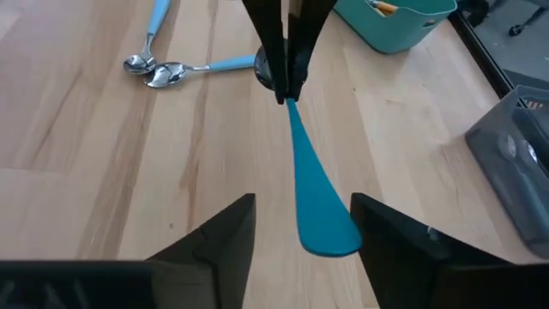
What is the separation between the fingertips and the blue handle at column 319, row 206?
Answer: 0.010 metres.
